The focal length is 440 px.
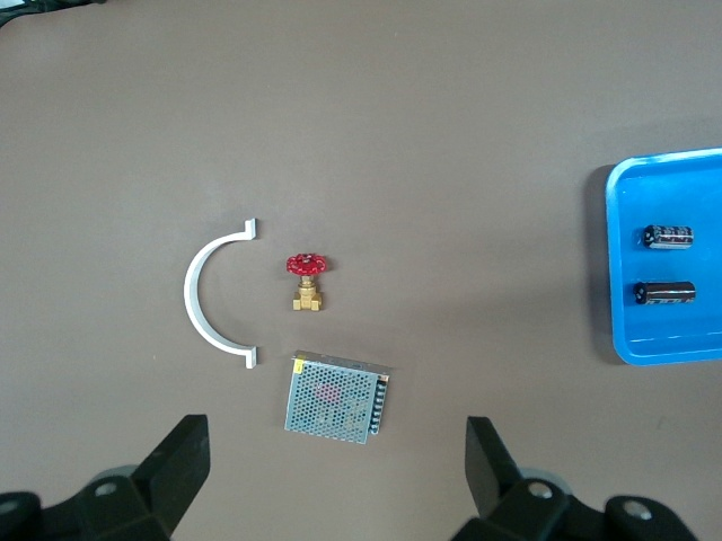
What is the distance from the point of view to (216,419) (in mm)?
619

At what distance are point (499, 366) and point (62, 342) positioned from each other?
0.61 m

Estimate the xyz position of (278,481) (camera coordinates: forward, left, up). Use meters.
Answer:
(0.625, 0.124, -0.297)

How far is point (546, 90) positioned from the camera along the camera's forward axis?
0.55 metres

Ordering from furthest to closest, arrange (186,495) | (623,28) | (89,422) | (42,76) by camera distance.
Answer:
(89,422) → (42,76) → (623,28) → (186,495)

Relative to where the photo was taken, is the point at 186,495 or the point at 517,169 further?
the point at 517,169

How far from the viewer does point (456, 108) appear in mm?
561

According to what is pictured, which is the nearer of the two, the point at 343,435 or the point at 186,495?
the point at 186,495

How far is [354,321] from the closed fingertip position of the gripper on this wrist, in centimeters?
43.1

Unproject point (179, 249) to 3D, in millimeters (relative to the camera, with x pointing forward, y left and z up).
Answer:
(595, 252, 35)

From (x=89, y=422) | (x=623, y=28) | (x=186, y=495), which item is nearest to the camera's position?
(x=186, y=495)

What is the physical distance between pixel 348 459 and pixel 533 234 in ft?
1.31

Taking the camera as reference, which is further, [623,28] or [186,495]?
[623,28]

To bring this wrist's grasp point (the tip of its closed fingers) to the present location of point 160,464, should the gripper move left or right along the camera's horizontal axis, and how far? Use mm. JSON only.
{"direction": "left", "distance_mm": 45}

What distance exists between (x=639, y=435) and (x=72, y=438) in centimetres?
80.3

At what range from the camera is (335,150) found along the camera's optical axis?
22.52 inches

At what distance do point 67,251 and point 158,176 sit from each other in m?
0.17

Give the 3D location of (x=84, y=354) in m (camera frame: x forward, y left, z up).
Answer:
(0.616, 0.399, -0.113)

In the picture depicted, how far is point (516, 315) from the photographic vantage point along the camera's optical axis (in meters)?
0.58

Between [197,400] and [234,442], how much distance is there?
0.258ft

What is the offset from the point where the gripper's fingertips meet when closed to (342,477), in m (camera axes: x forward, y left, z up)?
(0.455, 0.021, -0.226)

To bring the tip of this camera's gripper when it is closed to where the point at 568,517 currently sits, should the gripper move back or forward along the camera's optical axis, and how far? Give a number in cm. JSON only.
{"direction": "back", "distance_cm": 6.6}

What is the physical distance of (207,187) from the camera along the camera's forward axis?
1.917ft

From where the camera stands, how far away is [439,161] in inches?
22.38

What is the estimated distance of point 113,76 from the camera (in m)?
0.57

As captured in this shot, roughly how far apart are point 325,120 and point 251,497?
54.0 cm

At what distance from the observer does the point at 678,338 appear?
1.891 feet
